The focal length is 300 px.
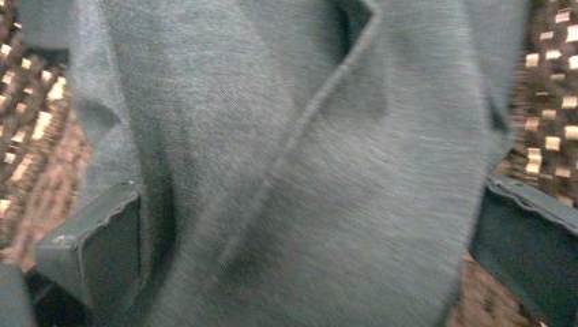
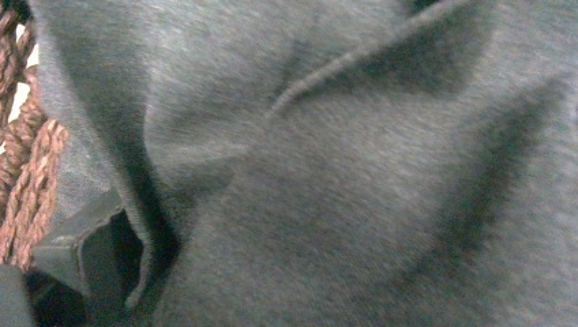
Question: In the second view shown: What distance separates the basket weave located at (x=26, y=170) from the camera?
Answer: 128 millimetres.

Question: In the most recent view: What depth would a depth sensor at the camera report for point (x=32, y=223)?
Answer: 125 millimetres.

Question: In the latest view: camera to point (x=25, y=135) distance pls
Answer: 128 millimetres.

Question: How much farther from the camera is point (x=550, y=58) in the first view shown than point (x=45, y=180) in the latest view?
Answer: 31 millimetres.

